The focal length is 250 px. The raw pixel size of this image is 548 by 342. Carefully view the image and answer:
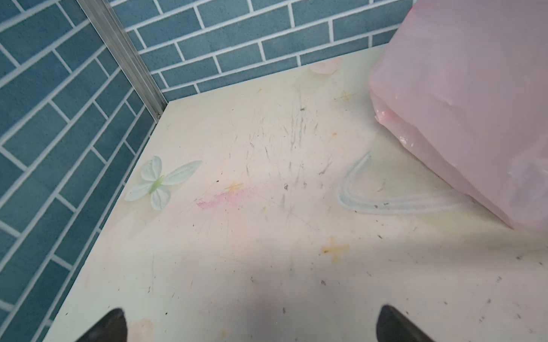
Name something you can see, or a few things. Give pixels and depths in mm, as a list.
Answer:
- plastic bag (503, 101): 170 mm
- scuffed table (229, 238): 262 mm

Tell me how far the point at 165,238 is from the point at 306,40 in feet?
1.269

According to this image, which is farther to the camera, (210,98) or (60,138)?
(210,98)

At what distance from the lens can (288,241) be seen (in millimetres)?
248

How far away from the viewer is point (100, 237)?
1.008ft

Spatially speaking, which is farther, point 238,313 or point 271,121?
point 271,121

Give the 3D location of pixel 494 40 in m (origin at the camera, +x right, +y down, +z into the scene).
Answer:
(0.138, -0.078, 0.173)

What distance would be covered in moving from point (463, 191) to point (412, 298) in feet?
0.321

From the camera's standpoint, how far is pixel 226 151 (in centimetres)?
35.5

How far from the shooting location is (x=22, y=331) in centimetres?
26.9

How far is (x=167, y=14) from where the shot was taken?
431 millimetres

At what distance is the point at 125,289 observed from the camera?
253 millimetres

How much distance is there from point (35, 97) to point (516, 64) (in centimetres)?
49.9

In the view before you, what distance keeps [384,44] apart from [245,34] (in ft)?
0.773

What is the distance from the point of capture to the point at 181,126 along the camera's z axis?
42.6 cm

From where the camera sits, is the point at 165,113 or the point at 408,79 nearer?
the point at 408,79

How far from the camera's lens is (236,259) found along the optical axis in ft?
0.805

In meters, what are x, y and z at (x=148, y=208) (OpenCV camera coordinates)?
(-0.166, 0.046, 0.319)
